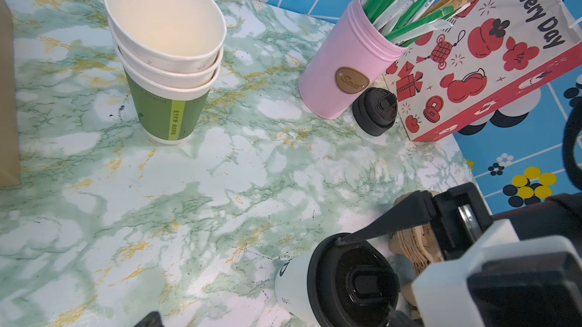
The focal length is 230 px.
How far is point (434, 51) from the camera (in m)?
0.476
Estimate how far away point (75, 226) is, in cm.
22.8
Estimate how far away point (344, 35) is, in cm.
32.9
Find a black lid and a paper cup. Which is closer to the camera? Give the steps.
Black lid: pixel (375, 105), depth ≈ 45.4 cm
Paper cup: pixel (169, 107), depth ≈ 22.0 cm
Compare the depths: 22.0 < 45.4
Answer: paper cup
